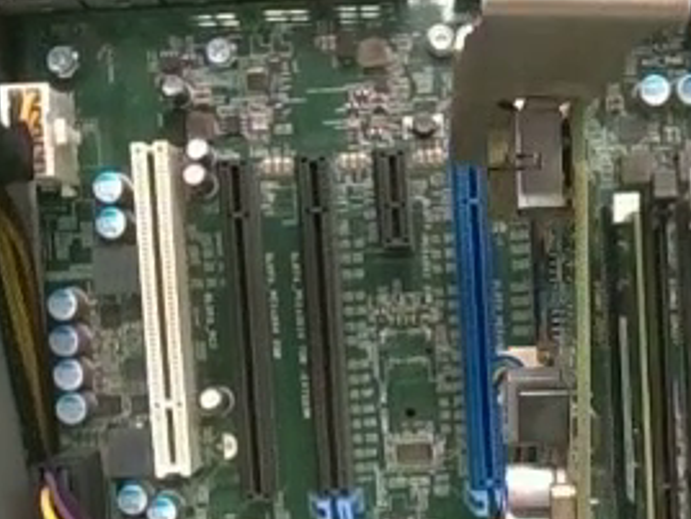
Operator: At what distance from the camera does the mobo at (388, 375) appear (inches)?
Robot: 10.8 inches
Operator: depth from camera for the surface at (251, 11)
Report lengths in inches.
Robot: 11.1 inches
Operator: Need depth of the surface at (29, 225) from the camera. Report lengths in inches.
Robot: 10.7 inches
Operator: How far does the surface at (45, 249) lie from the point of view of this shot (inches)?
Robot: 11.1 inches
